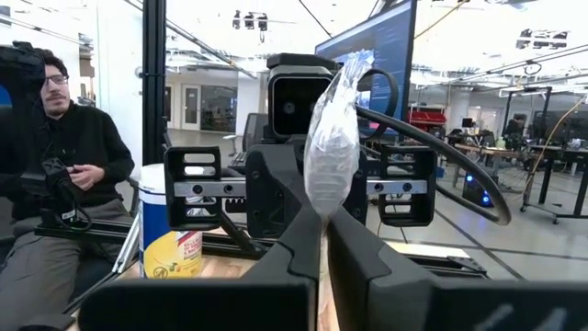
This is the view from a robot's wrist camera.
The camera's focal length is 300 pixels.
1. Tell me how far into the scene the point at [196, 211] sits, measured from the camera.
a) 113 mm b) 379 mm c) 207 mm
c
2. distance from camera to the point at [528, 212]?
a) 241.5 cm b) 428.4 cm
b
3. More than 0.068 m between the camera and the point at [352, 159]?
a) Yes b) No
a
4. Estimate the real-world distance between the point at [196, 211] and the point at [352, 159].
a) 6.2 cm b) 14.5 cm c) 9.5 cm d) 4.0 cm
b
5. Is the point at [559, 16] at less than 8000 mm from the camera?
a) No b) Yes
b
